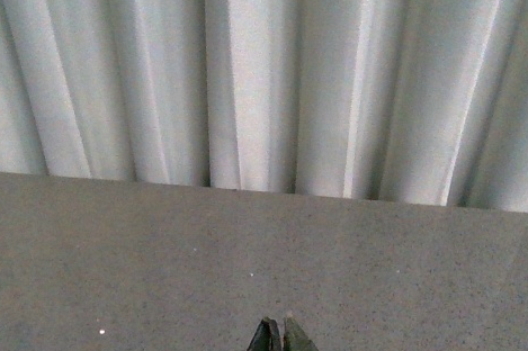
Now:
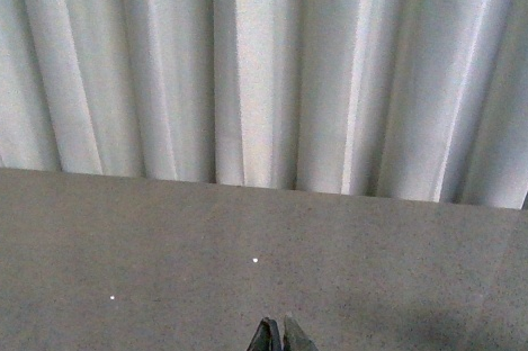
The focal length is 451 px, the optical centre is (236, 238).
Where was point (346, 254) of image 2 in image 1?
[348, 267]
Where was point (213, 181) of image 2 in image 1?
[207, 185]
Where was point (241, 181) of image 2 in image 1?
[237, 185]
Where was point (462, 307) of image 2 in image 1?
[474, 327]
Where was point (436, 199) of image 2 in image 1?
[443, 203]
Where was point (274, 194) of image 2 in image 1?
[272, 198]
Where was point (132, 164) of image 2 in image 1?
[121, 167]
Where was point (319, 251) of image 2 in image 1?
[319, 263]
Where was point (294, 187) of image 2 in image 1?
[293, 191]
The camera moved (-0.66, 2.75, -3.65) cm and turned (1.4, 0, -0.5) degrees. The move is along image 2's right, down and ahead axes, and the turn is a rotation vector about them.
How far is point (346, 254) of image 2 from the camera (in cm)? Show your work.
In image 1: (348, 267)
Lens distortion: small
Without the rotation = (348, 267) rotated by (-1.4, 0, 0.5) degrees = (348, 279)
Disparity in y = 279 - 254 = 25 px
Pixels from centre = 279 - 238 = 41 px
Depth = (focal length · move down - pixels from centre · move ahead) / disparity = (451 · 2.75 - 41 · (-3.65)) / 25 = (1240.25 - (-149.65)) / 25 = 1389.9 / 25 = 55.6 cm
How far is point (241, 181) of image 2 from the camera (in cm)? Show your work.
In image 1: (237, 185)
Lens distortion: small
Without the rotation = (237, 185) rotated by (-1.4, 0, 0.5) degrees = (237, 196)
Disparity in y = 196 - 181 = 15 px
Pixels from centre = 196 - 238 = -42 px
Depth = (focal length · move down - pixels from centre · move ahead) / disparity = (451 · 2.75 - (-42) · (-3.65)) / 15 = (1240.25 - 153.3) / 15 = 1086.95 / 15 = 72.5 cm
